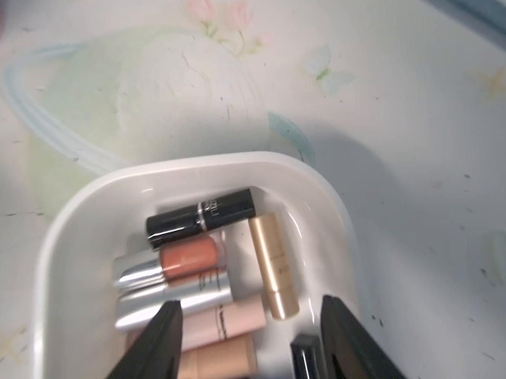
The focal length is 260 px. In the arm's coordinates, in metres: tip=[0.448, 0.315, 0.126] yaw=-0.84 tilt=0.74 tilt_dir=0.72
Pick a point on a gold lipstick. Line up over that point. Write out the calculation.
Gold lipstick: pixel (274, 266)
Spot straight below the gripper: (245, 273)
Error right in the picture ≈ 0.020 m
Error up in the picture ≈ 0.006 m
Picture right, in the arm's axes = (cos(yaw), sin(yaw)) = (cos(-0.84), sin(-0.84)) = (0.667, -0.745)
Picture up, in the arm's axes = (-sin(yaw), cos(yaw)) = (0.745, 0.667)
Move = error right × picture right + error up × picture up = 0.020 × (0.667, -0.745) + 0.006 × (0.745, 0.667) = (0.018, -0.011) m
Goal = tip + move = (0.448, 0.315) + (0.018, -0.011) = (0.466, 0.304) m
Distance to move = √(0.018² + (-0.011)²) = 0.021 m
Lined up before moving (within 0.02 m)? 0.021 ≥ 0.02, so no
